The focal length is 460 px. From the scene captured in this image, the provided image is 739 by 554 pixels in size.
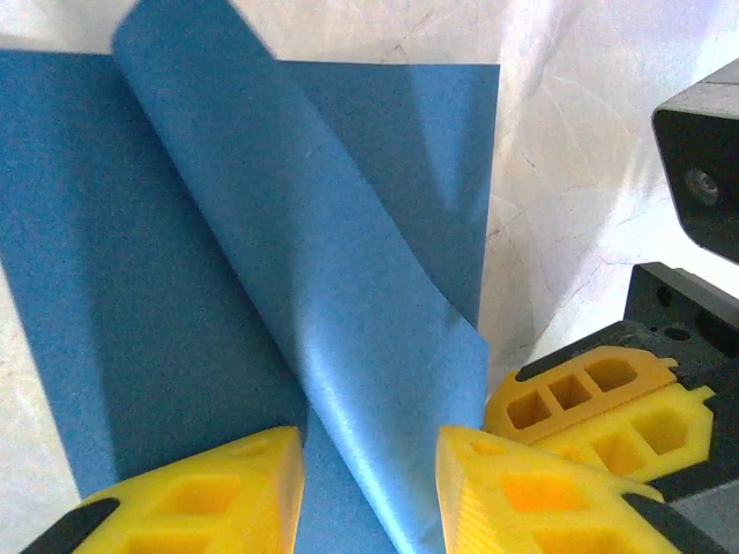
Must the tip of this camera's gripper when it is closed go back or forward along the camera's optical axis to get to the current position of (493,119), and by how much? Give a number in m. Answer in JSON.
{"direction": "forward", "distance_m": 0.020}

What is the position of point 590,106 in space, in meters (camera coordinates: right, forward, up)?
(0.074, 0.146, 0.056)

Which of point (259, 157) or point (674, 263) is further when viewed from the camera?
point (674, 263)

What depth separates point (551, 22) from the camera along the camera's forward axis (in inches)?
4.75

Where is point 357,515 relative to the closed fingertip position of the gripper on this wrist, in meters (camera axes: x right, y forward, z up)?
(-0.002, 0.018, -0.023)

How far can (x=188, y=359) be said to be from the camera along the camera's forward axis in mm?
74

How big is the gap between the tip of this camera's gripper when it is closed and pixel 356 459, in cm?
0.5

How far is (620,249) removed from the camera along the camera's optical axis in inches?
7.62

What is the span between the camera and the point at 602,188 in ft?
0.55

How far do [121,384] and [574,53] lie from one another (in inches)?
5.65

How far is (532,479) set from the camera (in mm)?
71

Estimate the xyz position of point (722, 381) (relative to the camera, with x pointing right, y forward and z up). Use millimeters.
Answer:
(83, 103, -24)

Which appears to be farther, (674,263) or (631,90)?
(674,263)

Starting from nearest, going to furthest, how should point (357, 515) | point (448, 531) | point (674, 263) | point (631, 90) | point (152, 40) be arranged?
point (152, 40)
point (448, 531)
point (357, 515)
point (631, 90)
point (674, 263)

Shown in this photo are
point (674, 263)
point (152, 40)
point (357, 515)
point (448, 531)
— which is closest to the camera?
point (152, 40)

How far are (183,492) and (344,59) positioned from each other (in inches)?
3.03

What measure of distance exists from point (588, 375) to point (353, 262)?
0.256 ft

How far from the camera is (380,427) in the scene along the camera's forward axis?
9.4cm

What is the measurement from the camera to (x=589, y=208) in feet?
0.53

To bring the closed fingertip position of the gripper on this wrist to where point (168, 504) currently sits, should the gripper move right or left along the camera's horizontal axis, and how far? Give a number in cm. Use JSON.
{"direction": "left", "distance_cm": 2.9}

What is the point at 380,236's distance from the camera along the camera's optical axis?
0.274ft

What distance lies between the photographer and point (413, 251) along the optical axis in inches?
4.09

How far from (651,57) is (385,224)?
0.15 m

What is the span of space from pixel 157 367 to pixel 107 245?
0.02 metres

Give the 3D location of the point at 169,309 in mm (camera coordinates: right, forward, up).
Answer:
(-30, 70, -5)

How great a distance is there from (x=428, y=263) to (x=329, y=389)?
40 millimetres

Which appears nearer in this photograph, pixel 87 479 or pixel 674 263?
pixel 87 479
